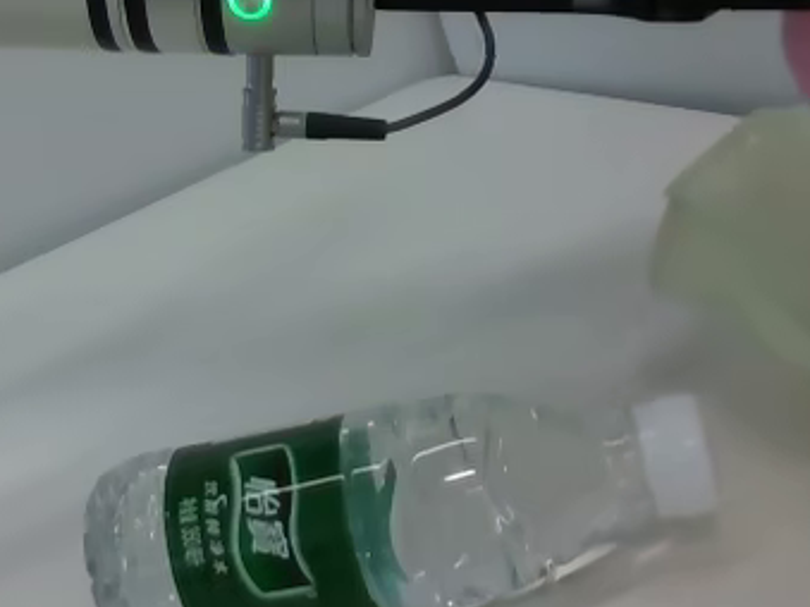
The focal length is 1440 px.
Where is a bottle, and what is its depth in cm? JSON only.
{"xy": [388, 522], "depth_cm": 39.5}
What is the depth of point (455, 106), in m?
0.849
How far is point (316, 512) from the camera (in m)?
0.397
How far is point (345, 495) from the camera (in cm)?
39.7
